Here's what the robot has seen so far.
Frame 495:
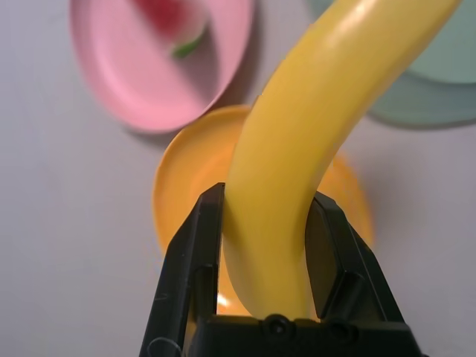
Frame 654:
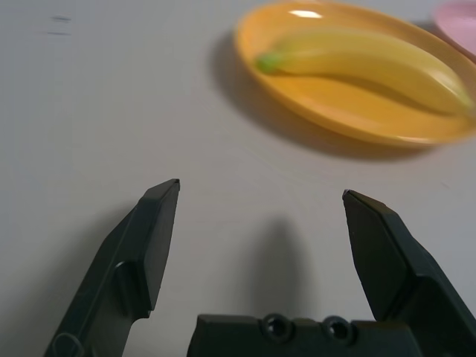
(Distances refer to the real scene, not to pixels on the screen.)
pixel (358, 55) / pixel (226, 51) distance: 10.4 centimetres
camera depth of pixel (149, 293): 8.5 centimetres
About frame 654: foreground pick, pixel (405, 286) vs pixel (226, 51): pixel (405, 286)
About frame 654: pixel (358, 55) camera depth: 21.7 centimetres
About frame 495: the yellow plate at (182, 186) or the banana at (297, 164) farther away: the yellow plate
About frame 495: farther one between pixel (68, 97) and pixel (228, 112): pixel (68, 97)
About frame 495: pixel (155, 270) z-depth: 32.5 centimetres
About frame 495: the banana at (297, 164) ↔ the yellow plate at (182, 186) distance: 19.9 centimetres
